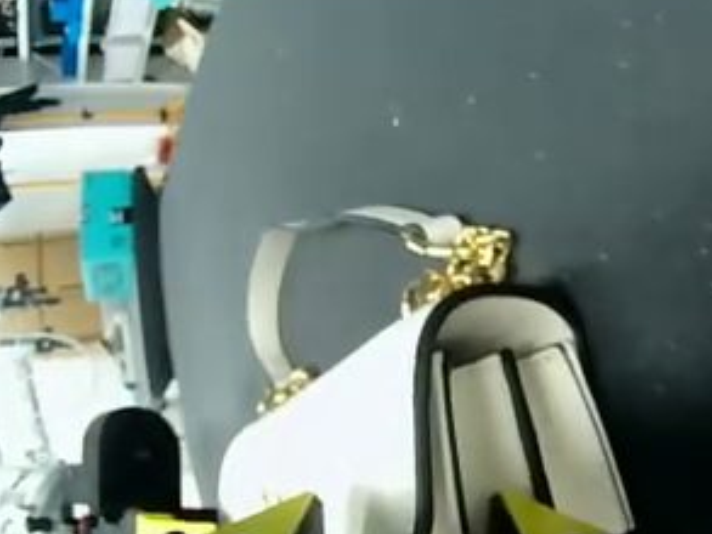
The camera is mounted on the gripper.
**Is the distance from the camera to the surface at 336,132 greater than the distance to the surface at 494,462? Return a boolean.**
true

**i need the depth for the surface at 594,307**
approximately 115 millimetres

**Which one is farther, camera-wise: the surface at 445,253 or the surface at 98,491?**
the surface at 98,491

